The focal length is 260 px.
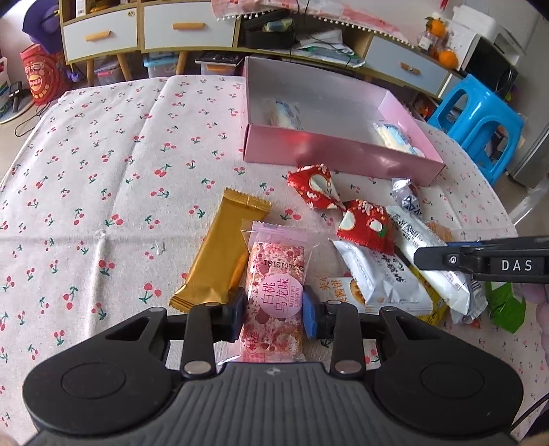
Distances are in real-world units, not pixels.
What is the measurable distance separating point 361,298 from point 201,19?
104.2 centimetres

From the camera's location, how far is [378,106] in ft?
1.296

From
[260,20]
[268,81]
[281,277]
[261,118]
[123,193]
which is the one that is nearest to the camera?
[281,277]

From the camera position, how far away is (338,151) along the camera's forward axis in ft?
0.803

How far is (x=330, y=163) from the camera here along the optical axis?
0.259 meters

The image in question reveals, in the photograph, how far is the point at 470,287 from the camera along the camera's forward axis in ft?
0.530

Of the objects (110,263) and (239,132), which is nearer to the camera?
(110,263)

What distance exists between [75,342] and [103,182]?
150mm

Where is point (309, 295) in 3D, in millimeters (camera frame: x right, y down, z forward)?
(19, 32, 128)

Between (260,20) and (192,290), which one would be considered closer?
(192,290)

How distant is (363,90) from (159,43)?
867 millimetres

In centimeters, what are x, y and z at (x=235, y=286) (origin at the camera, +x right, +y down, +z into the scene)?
(-2.5, 3.7, 17.1)

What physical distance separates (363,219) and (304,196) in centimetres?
5.4

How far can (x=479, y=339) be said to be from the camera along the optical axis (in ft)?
0.610

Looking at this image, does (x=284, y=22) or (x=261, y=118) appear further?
(x=284, y=22)

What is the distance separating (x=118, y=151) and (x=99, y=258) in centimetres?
12.9

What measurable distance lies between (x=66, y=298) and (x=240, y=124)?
0.847ft

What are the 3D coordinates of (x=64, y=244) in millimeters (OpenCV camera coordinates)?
(-177, 10, 164)

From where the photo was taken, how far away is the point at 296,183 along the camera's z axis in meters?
0.196

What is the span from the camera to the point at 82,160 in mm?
215

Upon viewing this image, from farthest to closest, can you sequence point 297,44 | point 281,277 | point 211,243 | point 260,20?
1. point 297,44
2. point 260,20
3. point 211,243
4. point 281,277

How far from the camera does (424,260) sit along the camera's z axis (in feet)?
0.559

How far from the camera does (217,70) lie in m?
0.901
